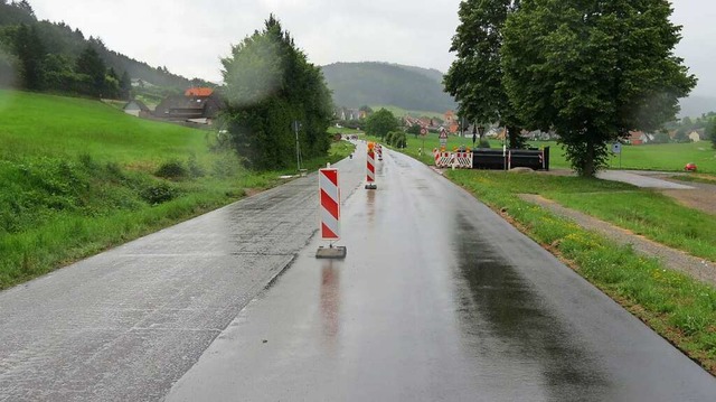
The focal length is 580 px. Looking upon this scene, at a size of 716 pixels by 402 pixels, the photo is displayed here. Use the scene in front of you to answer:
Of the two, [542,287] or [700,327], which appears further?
[542,287]

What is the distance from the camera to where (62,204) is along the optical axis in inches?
549

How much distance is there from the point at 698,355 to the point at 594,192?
20378mm

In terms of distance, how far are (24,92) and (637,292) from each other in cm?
8111

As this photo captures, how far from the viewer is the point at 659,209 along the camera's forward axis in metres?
19.5

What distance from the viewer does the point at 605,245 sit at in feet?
33.4

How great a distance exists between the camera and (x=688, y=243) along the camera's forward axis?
12.2 m

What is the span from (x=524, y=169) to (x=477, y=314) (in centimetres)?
2995

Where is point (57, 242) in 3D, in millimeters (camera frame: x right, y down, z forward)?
(-5147, 709, 9977)

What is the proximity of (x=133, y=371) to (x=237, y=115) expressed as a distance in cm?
2747

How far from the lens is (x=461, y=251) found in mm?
9820

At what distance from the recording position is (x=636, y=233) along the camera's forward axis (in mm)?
13234

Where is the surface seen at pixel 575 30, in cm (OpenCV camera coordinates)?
(984, -769, 2633)

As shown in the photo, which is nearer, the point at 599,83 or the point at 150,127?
the point at 599,83

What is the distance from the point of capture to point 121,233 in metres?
11.4

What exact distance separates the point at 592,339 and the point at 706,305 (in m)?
1.85

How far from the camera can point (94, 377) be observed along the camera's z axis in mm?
4418

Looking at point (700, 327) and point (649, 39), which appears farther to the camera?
point (649, 39)

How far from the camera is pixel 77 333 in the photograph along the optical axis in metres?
5.51

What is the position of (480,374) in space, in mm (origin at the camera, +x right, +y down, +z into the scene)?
(942, 1333, 4477)

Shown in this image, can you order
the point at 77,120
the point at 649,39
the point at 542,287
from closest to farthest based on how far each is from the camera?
the point at 542,287 → the point at 649,39 → the point at 77,120

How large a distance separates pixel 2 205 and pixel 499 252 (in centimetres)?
1000

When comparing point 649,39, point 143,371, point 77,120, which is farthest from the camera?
point 77,120
